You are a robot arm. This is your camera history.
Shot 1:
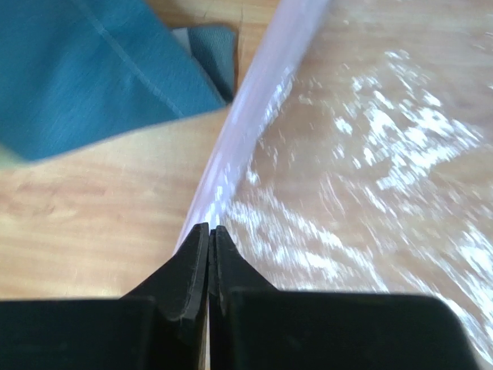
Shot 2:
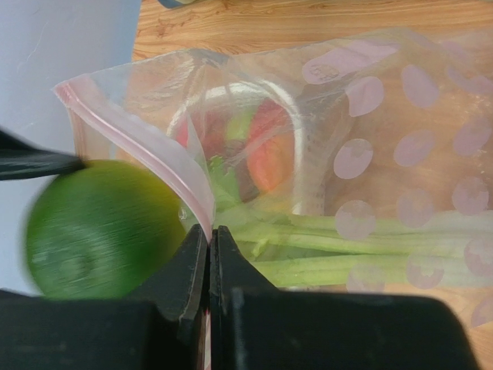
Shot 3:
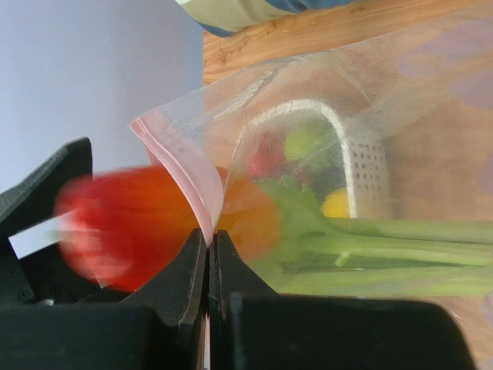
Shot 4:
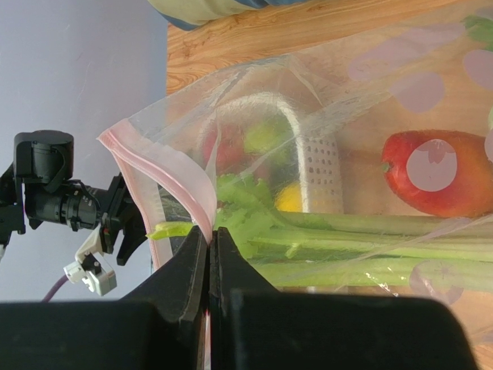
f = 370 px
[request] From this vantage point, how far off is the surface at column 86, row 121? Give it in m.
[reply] It's roughly 0.817 metres from the lens.
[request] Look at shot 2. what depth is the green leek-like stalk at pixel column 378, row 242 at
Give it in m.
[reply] Close to 0.280 metres.
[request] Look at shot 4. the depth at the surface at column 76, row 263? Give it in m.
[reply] Its depth is about 0.408 metres.
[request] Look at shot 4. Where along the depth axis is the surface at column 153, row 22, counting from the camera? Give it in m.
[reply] Around 0.843 metres.
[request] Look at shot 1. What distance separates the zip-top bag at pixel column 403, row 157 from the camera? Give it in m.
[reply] Roughly 0.173 metres from the viewpoint.
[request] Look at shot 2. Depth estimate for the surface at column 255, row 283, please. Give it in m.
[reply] Estimated at 0.086 metres.
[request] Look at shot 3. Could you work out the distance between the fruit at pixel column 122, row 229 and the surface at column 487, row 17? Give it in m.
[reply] Looks like 0.365 metres.
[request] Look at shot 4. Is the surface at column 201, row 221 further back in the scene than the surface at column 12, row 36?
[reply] Nope
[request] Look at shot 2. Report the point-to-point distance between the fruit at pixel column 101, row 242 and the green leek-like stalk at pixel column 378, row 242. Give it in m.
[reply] They're about 0.208 metres apart.
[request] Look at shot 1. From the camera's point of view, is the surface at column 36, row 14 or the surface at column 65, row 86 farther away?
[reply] The farther one is the surface at column 65, row 86.
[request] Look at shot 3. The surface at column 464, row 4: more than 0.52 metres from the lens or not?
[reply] Nope
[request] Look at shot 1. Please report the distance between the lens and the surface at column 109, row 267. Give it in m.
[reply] About 0.226 metres.
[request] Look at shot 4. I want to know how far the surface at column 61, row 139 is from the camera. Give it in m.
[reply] The camera is 0.431 metres from the surface at column 61, row 139.
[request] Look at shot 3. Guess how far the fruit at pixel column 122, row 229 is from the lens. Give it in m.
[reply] 0.147 metres from the camera.
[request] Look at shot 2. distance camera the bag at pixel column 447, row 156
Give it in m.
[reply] 0.317 metres or so.
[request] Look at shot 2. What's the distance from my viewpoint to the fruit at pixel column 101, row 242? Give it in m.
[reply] Close to 0.141 metres.
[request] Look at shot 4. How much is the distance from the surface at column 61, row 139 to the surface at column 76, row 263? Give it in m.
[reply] It's about 0.153 metres.
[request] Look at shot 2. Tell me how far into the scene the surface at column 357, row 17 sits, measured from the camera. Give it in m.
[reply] 0.425 metres, roughly.
